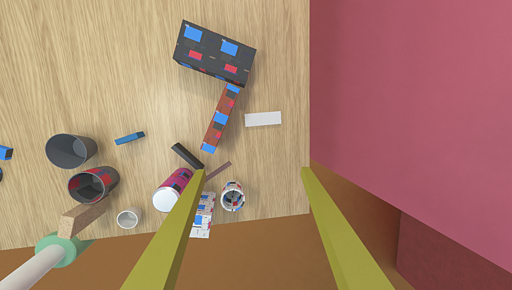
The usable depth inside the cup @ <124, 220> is 0.032 m.
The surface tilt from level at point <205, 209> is 90°.
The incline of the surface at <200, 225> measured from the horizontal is 0°.
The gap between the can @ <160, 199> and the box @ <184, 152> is 0.022 m.
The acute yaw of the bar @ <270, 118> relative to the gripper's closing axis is 3°.
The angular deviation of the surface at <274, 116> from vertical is 90°.
